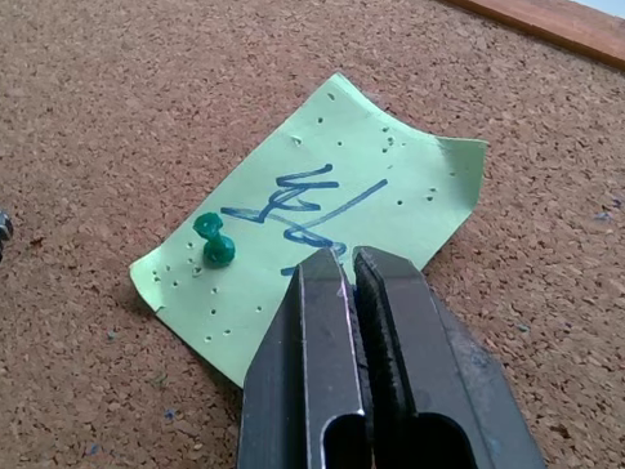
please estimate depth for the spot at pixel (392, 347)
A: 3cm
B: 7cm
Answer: B
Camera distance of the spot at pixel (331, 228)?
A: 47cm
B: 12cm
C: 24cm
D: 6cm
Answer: B
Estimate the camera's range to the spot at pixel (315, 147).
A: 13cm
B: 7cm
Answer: A
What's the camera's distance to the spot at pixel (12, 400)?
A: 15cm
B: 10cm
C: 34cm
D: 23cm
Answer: B
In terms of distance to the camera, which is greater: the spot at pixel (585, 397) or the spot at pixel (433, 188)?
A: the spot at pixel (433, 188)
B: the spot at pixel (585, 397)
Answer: A
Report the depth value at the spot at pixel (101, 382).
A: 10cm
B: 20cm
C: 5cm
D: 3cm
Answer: A
